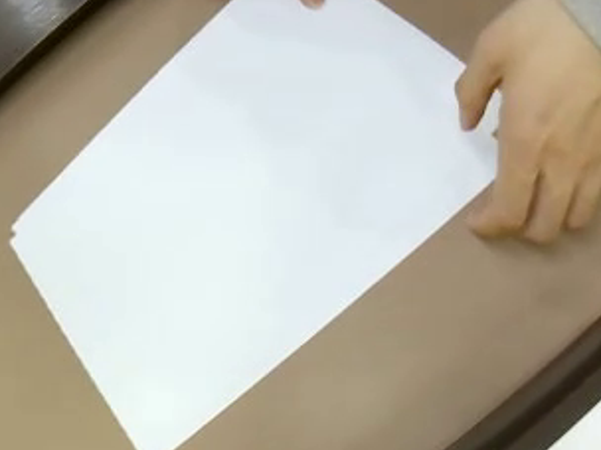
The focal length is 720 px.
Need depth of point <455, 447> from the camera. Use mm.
360 mm from the camera.
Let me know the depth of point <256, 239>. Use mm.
About 450 mm from the camera.
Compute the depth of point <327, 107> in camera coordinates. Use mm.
Around 468 mm.
